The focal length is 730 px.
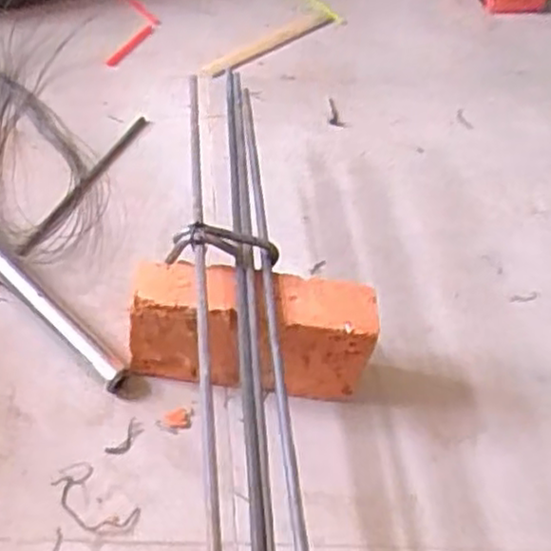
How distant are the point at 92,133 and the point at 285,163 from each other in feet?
0.790

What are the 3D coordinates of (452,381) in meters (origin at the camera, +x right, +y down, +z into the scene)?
(0.150, 0.090, 0.670)

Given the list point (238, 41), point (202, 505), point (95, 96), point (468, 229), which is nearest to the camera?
point (202, 505)

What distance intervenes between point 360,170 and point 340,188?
42mm

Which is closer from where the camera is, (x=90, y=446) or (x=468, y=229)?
(x=90, y=446)

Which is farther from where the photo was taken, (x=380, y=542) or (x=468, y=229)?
(x=468, y=229)

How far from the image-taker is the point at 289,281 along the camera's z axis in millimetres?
577

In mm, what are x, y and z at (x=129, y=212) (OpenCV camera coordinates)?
(-158, -68, 769)

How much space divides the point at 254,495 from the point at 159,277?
18.0 centimetres

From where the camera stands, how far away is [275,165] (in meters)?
0.810

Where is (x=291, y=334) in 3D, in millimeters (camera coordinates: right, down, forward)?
(10, 45, 567)

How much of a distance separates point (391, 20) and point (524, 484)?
2.383 ft

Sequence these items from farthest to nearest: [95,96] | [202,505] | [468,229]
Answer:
[95,96], [468,229], [202,505]

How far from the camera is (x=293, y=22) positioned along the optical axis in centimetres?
101.5

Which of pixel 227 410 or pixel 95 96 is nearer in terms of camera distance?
pixel 227 410

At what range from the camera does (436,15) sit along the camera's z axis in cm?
109.8

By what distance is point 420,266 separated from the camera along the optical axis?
0.760 metres

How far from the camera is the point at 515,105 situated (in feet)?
3.104

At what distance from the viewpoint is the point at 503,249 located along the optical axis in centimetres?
77.7

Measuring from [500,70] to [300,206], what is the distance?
38.8 centimetres

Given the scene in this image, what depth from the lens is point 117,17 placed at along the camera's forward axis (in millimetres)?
971

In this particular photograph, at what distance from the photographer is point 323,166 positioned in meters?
0.837

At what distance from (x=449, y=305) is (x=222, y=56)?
45.8cm
